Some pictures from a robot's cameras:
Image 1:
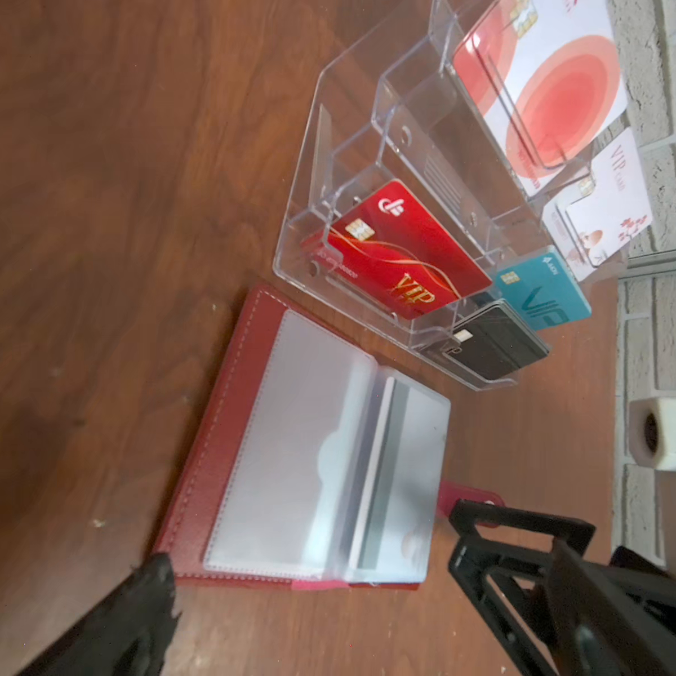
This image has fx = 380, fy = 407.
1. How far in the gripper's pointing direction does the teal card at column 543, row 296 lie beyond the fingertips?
0.166 m
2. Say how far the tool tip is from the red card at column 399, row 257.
0.125 m
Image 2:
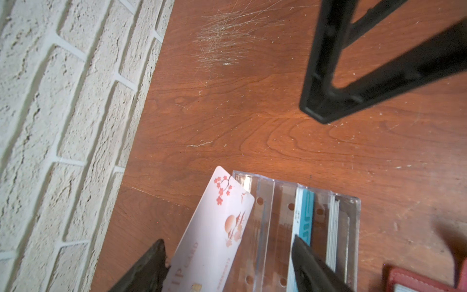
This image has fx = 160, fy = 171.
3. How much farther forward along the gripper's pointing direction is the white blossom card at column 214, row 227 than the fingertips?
0.015 m
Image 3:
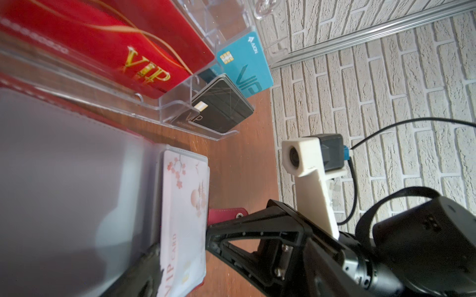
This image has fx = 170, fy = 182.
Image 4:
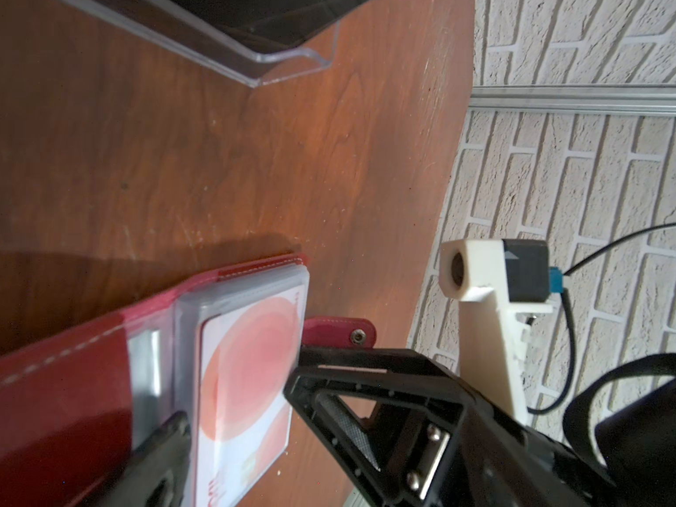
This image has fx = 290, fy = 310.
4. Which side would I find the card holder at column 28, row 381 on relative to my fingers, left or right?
Left
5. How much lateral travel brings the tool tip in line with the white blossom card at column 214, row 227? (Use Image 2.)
Left by 0.008 m
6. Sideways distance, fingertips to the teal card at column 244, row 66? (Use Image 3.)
Right by 0.012 m
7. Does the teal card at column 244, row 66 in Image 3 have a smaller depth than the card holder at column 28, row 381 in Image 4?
No
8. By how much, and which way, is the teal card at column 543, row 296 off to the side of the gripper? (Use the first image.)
Right by 0.118 m
